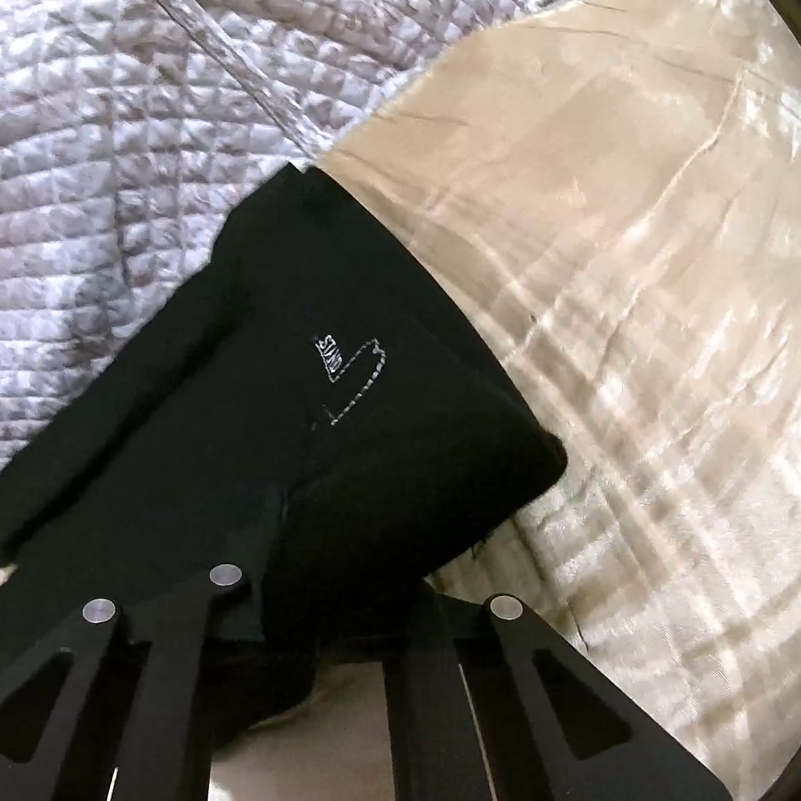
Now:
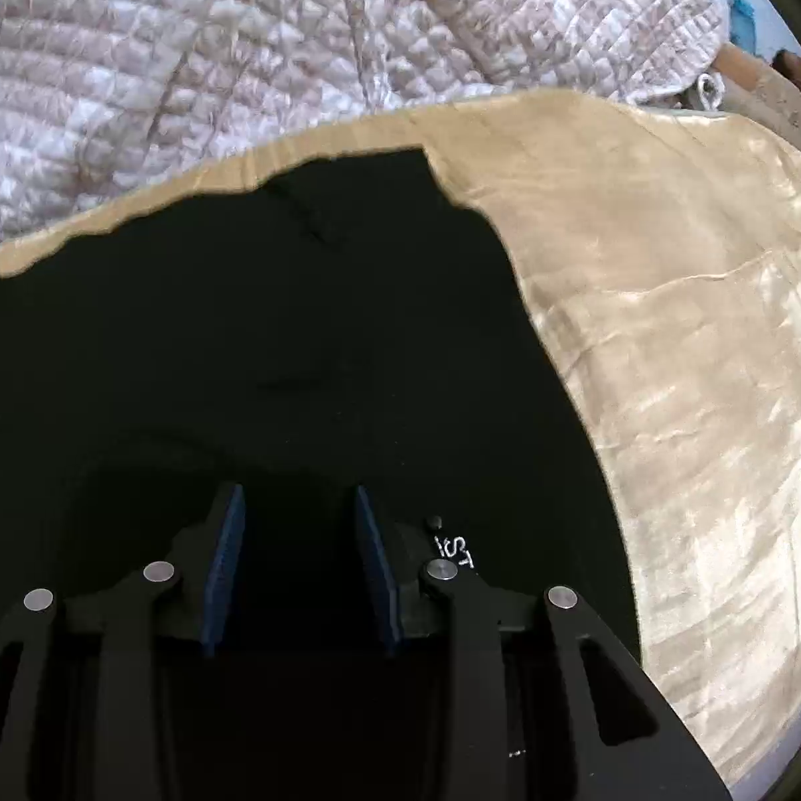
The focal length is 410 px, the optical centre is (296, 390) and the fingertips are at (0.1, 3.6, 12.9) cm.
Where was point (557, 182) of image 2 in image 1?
[506, 140]
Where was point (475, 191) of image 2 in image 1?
[431, 199]
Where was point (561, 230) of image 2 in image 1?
[533, 195]
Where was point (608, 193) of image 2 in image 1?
[560, 119]
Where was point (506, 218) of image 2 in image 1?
[472, 213]
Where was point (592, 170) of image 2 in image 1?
[534, 105]
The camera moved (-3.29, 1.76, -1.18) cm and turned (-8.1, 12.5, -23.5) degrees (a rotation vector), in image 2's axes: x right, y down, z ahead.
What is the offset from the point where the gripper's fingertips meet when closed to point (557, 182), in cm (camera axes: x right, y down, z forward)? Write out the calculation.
Same point in image 1: (506, 140)
Lens distortion: too large to triangulate
Depth ~ 18.2 cm
Right of the camera ~ 15.4 cm
Down from the camera ~ -12.3 cm
From the fingertips = (right, down, depth) - fingertips = (15.4, -12.3, 18.2) - (0.1, 3.6, 12.9) = (15.3, -15.9, 5.3) cm
Between the fingers? no
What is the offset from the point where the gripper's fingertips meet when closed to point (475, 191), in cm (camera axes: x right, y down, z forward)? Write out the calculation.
Same point in image 1: (431, 199)
Lens distortion: too large to triangulate
Depth ~ 19.2 cm
Right of the camera ~ 9.9 cm
Down from the camera ~ -11.1 cm
From the fingertips = (right, down, depth) - fingertips = (9.9, -11.1, 19.2) - (0.1, 3.6, 12.9) = (9.8, -14.7, 6.3) cm
Between the fingers? no
